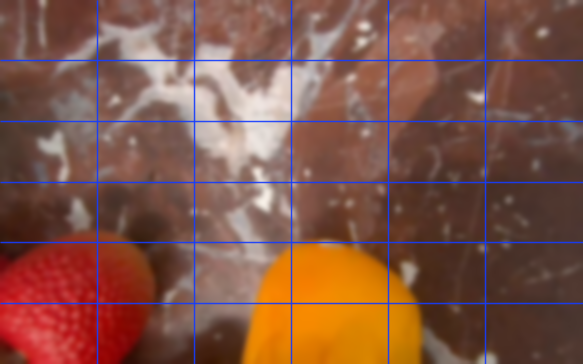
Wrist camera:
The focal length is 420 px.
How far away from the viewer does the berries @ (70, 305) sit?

10.9 centimeters

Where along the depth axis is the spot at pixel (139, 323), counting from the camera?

12.3 centimeters

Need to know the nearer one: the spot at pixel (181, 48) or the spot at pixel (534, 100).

the spot at pixel (534, 100)

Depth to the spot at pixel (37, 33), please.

15.0 centimeters

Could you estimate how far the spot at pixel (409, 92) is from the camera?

11.3 centimeters

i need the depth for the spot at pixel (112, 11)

14.1 centimeters

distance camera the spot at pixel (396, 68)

11.4 centimeters

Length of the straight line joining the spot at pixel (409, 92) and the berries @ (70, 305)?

10.1 centimeters

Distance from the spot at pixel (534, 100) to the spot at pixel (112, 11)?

12.9 centimeters

